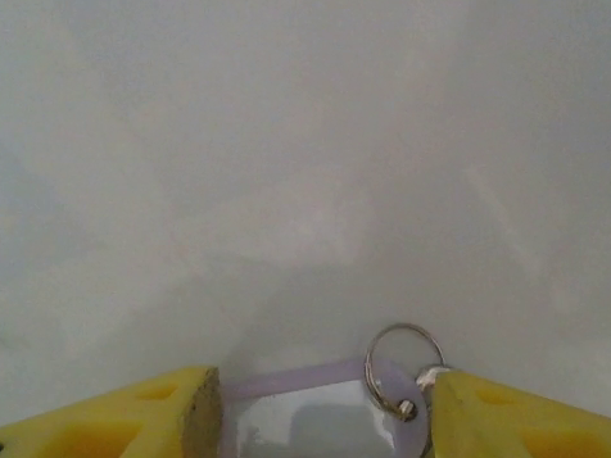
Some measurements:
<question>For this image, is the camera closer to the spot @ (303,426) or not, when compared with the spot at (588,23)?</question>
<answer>yep</answer>
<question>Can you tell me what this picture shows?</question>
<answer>Two yellow gripper fingers sit on either side of a pale purple-edged tag with a metal split ring, against a plain, shiny greyish-white surface.</answer>
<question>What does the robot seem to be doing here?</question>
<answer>It seems to be gripping, or about to grip, a tag with a metal ring on it.</answer>
